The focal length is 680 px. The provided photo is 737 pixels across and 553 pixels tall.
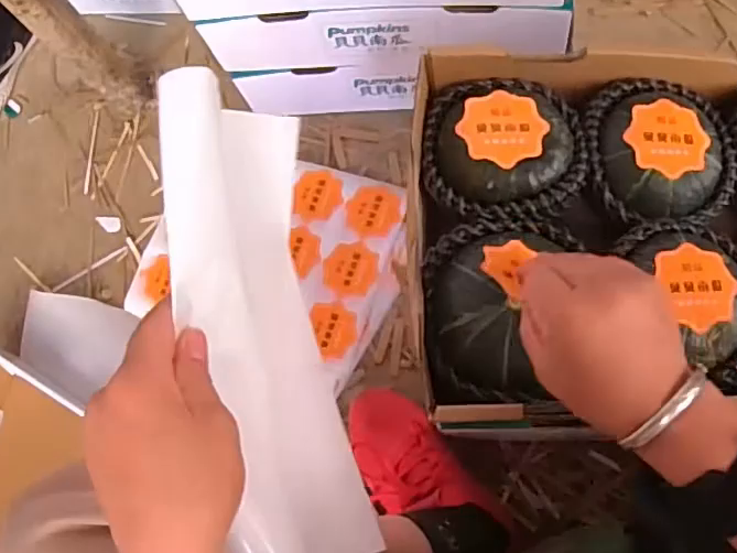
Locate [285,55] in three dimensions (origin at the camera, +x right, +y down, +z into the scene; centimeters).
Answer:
(-9.0, -22.9, 67.1)

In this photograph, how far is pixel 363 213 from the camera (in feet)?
2.38

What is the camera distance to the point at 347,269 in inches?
28.00

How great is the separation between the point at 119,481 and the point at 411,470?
1.254 feet

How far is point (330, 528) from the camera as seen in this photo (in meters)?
0.35

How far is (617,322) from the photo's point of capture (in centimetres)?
29.9

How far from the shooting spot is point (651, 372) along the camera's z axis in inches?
11.86

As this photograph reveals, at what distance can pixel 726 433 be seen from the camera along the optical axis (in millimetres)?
287

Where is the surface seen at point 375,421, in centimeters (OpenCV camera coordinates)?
(0.5, 13.4, 61.7)

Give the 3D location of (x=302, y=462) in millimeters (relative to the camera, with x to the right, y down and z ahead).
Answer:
(-37, 99, 357)

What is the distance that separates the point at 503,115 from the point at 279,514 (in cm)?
29.9

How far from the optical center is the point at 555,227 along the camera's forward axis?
449 mm

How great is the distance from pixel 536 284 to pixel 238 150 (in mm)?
168

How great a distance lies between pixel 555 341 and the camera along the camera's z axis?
0.31 metres

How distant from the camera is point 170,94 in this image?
307mm
